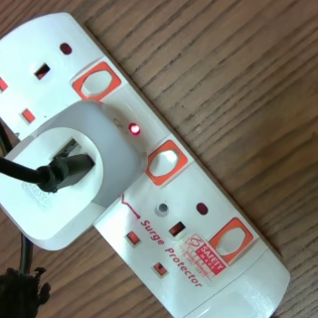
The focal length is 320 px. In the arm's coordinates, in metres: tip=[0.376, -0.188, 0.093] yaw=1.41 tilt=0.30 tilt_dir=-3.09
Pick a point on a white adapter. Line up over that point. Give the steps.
White adapter: pixel (57, 217)
Going straight down, the gripper lands at: (203, 218)
Gap right in the image ≈ -0.062 m
Gap up in the image ≈ 0.008 m
Image right, in the arm's axes = (cos(yaw), sin(yaw)) = (cos(1.41), sin(1.41)) = (0.160, 0.987)
Image up, in the arm's axes = (-sin(yaw), cos(yaw)) = (-0.987, 0.160)
Move = gap right × image right + gap up × image up = -0.062 × (0.160, 0.987) + 0.008 × (-0.987, 0.160) = (-0.018, -0.060) m
Goal = tip + move = (0.376, -0.188) + (-0.018, -0.060) = (0.358, -0.248) m
Length of the move = √((-0.018)² + (-0.060)²) = 0.063 m
Lined up to begin with (within 0.02 m)? 0.063 ≥ 0.02, so no
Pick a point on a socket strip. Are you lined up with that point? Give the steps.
Socket strip: pixel (196, 240)
Going straight down, the gripper lands at: (203, 218)
Gap right in the image ≈ -0.003 m
Gap up in the image ≈ -0.013 m
Image right, in the arm's axes = (cos(yaw), sin(yaw)) = (cos(1.41), sin(1.41)) = (0.160, 0.987)
Image up, in the arm's axes = (-sin(yaw), cos(yaw)) = (-0.987, 0.160)
Move = gap right × image right + gap up × image up = -0.003 × (0.160, 0.987) + (-0.013) × (-0.987, 0.160) = (0.012, -0.005) m
Goal = tip + move = (0.376, -0.188) + (0.012, -0.005) = (0.388, -0.193) m
Length of the move = √(0.012² + (-0.005)²) = 0.013 m
Lined up (within 0.02 m)? 0.013 < 0.02, so yes
